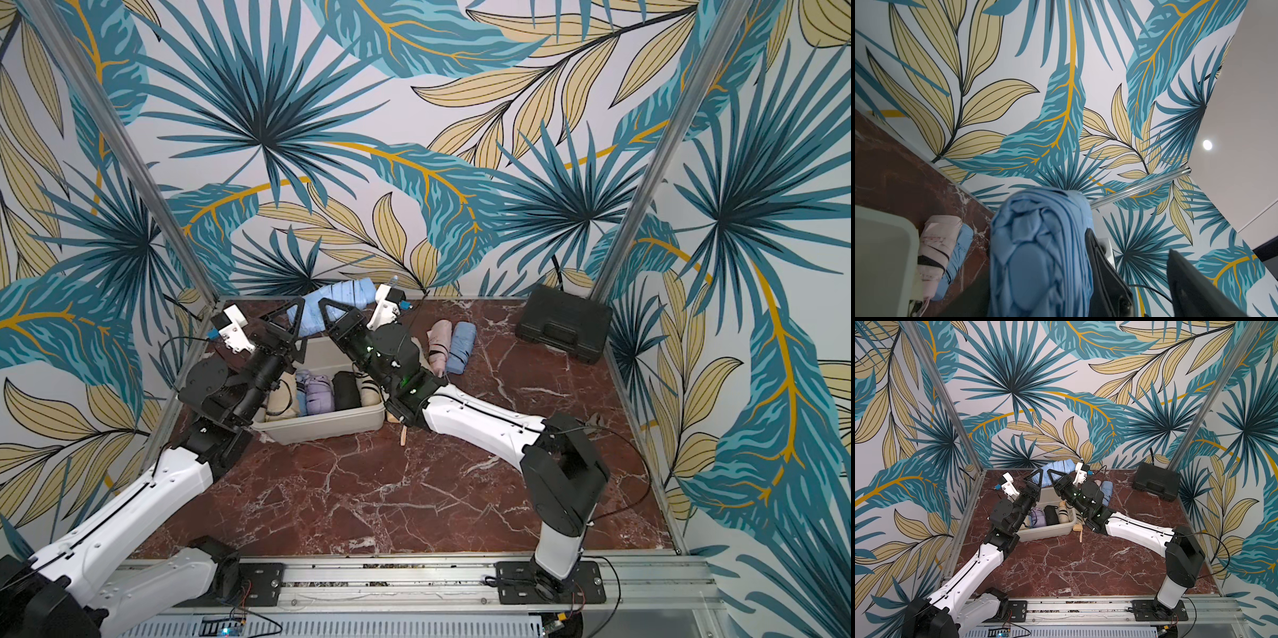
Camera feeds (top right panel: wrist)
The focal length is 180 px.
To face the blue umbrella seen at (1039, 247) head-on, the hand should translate one inch left and one inch up.
